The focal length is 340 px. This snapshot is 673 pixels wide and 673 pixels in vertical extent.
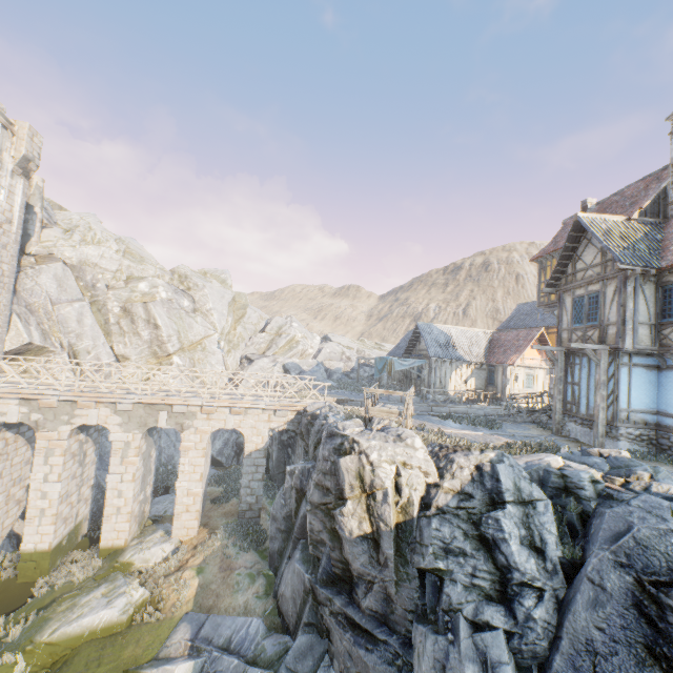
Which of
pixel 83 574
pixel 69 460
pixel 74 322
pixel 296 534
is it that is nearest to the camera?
pixel 296 534

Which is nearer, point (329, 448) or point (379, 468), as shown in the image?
point (379, 468)

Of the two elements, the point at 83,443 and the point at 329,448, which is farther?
the point at 83,443

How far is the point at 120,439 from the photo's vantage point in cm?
1574

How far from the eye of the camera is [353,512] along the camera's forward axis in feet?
32.2

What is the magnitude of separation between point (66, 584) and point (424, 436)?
15760 millimetres

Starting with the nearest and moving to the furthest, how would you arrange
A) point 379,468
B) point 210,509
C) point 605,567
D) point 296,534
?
point 605,567 → point 379,468 → point 296,534 → point 210,509

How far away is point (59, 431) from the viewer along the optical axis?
15195 mm

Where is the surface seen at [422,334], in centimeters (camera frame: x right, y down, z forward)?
(729, -13, 2864)

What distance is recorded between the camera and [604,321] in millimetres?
13766

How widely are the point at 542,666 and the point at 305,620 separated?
649 cm

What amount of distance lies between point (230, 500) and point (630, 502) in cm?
1832

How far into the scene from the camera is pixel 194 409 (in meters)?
16.6

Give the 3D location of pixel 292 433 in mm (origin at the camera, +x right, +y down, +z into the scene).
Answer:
(-2667, 5944, 20562)

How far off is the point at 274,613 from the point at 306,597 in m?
2.66

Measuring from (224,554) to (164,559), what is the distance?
2967 millimetres

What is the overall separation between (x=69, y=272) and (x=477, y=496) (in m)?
32.0

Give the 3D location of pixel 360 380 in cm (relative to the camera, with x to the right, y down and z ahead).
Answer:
(259, 477, 3678)

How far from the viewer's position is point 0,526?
16047 mm

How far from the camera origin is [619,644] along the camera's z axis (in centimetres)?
627

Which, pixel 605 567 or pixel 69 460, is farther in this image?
pixel 69 460

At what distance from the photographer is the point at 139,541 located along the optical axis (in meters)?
16.1

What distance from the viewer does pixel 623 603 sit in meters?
6.46
